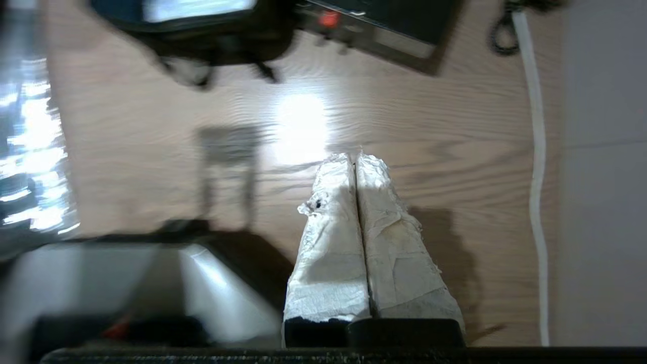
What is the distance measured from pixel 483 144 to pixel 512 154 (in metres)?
0.059

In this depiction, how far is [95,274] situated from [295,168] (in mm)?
379

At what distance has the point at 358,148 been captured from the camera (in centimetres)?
65.8

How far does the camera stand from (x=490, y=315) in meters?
0.659

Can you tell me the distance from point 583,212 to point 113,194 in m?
0.934

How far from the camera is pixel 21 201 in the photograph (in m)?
0.685

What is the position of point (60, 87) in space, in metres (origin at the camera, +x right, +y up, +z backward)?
(-0.585, 0.213, -0.712)

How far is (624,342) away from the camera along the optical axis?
485 mm

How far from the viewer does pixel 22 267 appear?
454 millimetres

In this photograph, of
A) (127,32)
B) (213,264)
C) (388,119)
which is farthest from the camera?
(388,119)

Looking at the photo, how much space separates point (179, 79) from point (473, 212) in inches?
26.30

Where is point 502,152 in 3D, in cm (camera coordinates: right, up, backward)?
(35.0, 6.0, -63.7)

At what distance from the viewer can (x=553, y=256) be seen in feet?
2.098

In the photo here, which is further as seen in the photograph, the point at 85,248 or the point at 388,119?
the point at 388,119

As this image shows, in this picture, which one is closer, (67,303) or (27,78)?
(67,303)

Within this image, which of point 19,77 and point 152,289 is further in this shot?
point 19,77

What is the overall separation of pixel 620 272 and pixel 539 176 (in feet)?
0.688

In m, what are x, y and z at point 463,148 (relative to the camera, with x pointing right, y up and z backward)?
(0.275, 0.070, -0.644)

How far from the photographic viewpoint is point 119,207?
28.09 inches

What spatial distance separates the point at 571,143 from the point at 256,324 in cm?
63.0

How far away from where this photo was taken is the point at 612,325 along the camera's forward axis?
1.661 feet

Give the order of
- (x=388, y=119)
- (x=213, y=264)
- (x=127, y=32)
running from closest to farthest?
1. (x=213, y=264)
2. (x=127, y=32)
3. (x=388, y=119)

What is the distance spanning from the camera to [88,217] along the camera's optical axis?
721 mm
